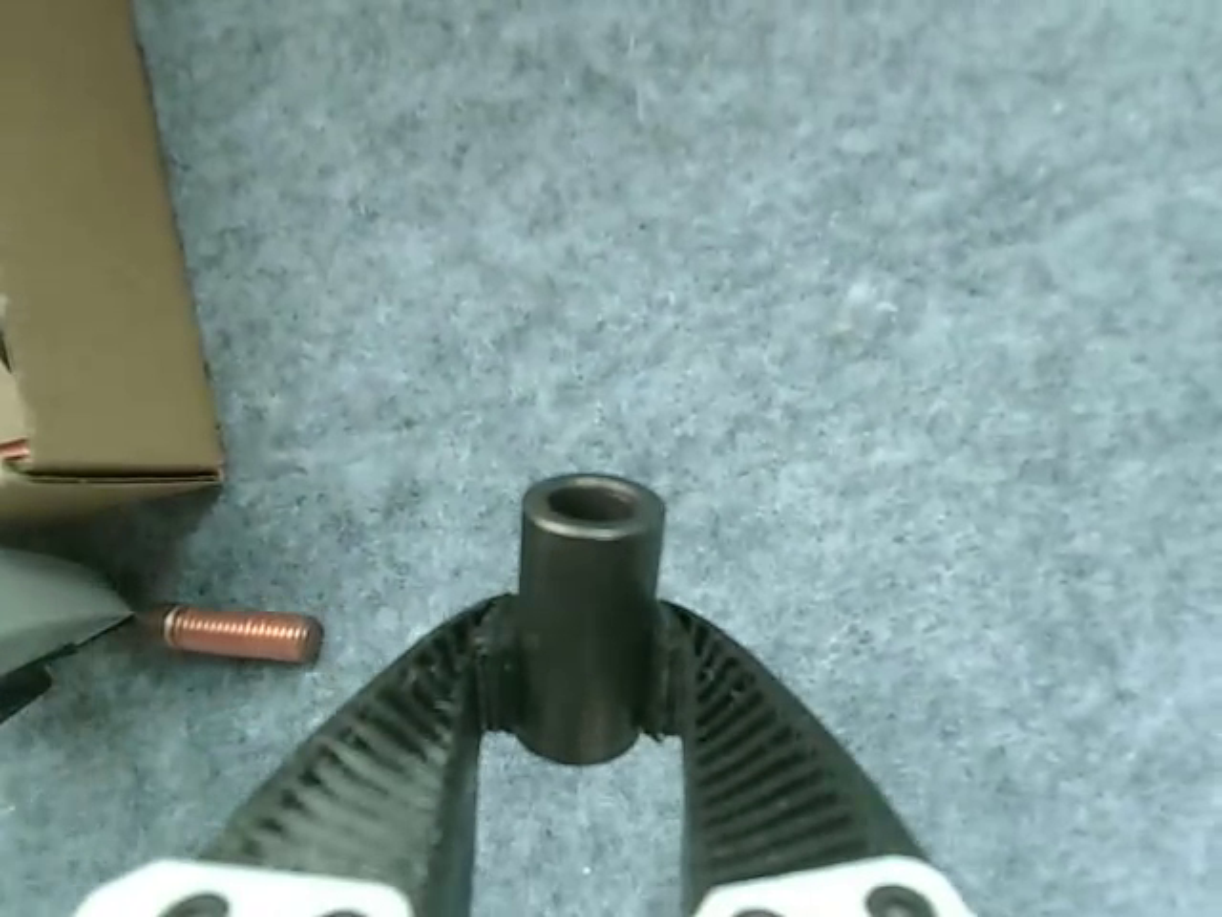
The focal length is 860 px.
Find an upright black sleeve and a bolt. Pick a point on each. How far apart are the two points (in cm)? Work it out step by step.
Upright black sleeve: pixel (583, 575), depth ≈ 10.2 cm
Bolt: pixel (239, 633), depth ≈ 17.5 cm
Difference in the image plane ≈ 7.7 cm
Depth difference = 17.5 - 10.2 = 7.3 cm
Total distance = sqrt(difference in the image plane^2 + depth difference^2) = sqrt(7.7^2 + 7.3^2) = 10.6 cm
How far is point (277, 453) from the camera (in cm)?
18.1
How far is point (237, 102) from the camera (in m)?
0.18
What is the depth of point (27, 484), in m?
0.14
